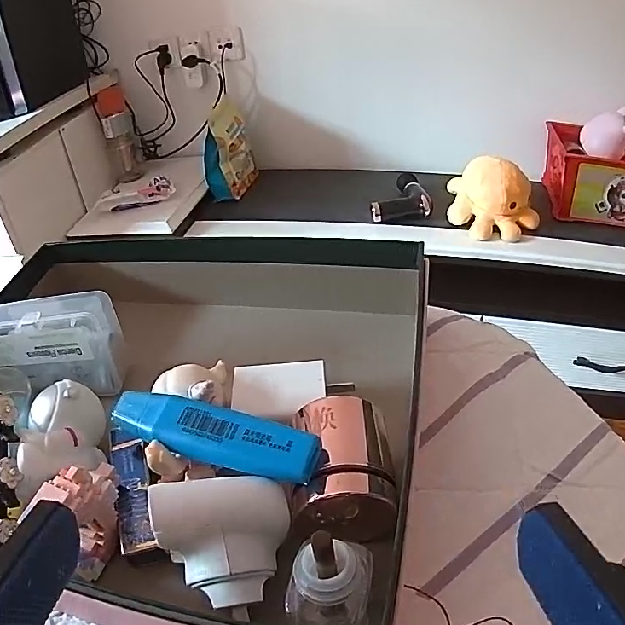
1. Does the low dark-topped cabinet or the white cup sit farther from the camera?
the low dark-topped cabinet
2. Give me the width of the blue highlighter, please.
about 0.025 m
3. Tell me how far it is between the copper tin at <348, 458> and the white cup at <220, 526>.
about 0.058 m
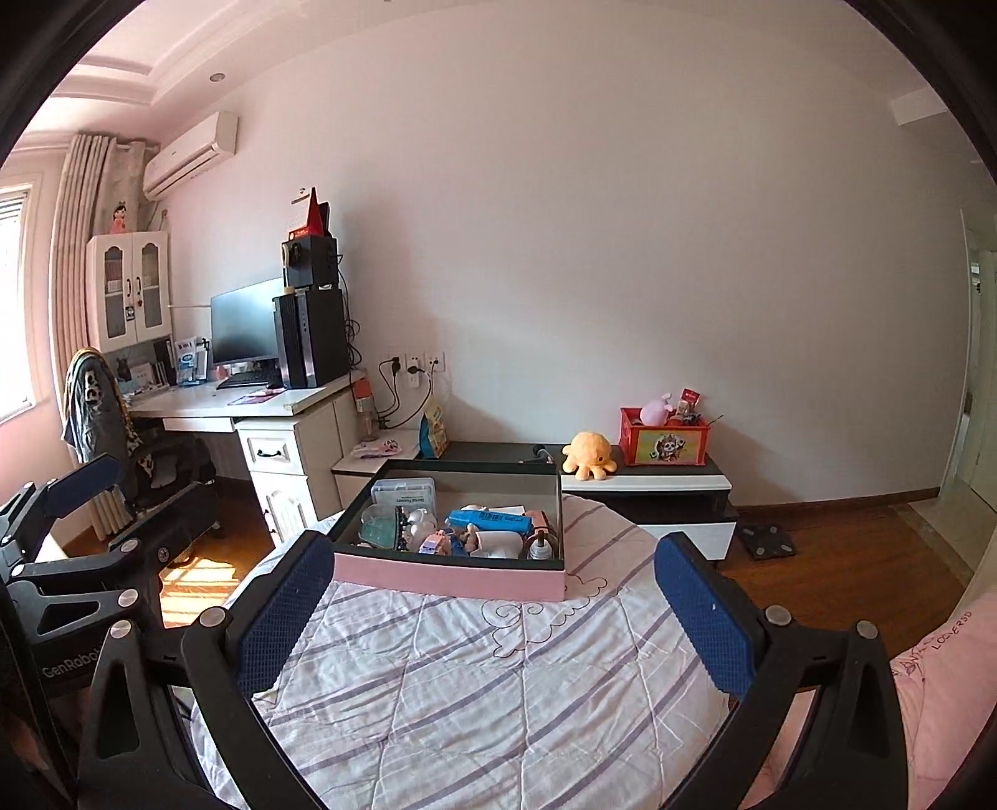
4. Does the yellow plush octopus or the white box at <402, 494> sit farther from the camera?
the yellow plush octopus
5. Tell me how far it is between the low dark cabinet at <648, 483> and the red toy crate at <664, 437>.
about 0.205 m
